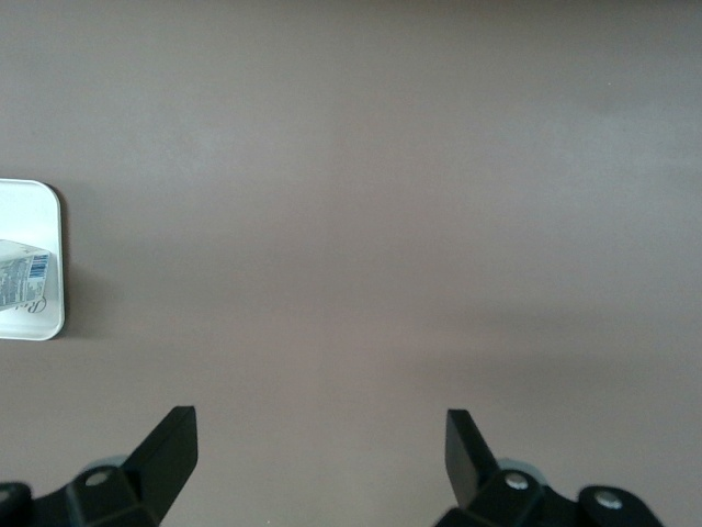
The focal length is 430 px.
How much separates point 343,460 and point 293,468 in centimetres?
7.5

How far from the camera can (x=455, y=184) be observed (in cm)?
56.3

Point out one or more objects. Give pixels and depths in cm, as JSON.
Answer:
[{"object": "tray", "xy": [44, 318], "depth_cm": 58.2}]

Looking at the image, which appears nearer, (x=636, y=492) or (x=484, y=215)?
(x=484, y=215)

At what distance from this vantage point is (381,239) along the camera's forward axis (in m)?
0.574

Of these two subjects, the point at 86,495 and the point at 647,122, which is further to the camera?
the point at 647,122

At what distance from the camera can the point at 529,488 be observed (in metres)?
0.101

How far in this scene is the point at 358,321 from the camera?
1.934 ft

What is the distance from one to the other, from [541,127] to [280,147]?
343 mm

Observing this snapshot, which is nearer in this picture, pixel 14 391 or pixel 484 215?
pixel 484 215

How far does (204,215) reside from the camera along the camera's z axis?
1.873 feet

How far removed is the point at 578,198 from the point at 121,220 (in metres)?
0.617

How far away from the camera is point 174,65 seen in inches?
21.42

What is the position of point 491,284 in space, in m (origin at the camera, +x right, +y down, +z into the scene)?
(0.189, 0.027, 0.581)

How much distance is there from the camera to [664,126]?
55.1 centimetres

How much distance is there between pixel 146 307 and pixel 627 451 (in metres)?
0.722

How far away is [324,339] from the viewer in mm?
594

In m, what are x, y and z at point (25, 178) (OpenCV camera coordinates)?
(-0.441, -0.117, 0.565)
